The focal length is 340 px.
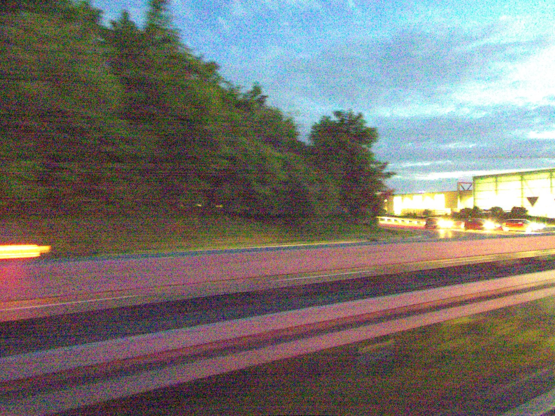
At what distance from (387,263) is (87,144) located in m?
17.7

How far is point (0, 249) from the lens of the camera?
7.21m

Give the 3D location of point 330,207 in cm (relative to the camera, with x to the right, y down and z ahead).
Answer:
(376, -5, 2382)

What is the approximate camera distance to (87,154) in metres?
16.8

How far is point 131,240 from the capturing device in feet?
55.8

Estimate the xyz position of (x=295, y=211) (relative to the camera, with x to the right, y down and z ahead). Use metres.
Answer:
(1.25, 0.22, 23.19)

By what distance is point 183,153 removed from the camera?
19207 millimetres

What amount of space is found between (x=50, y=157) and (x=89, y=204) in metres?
2.61

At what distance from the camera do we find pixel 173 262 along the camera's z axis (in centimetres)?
1190

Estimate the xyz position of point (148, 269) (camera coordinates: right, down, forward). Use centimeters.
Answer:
(-381, 176, 1043)

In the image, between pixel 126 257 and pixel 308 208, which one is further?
pixel 308 208

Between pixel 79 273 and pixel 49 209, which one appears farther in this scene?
pixel 49 209

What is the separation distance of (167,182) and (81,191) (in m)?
4.07

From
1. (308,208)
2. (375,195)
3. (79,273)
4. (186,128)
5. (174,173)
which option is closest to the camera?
(79,273)

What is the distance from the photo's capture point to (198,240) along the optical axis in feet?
60.6

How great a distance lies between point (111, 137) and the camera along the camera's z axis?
17112 millimetres

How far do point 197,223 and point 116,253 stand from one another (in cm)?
613

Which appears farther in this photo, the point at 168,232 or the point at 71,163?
the point at 168,232

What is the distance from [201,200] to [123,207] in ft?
13.2

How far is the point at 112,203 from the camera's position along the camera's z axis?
18.3 metres

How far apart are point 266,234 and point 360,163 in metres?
12.4

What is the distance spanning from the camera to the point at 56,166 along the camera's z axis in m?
17.2

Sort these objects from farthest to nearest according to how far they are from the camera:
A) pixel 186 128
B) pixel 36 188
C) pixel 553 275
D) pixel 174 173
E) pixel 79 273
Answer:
pixel 186 128 > pixel 174 173 > pixel 36 188 > pixel 79 273 > pixel 553 275
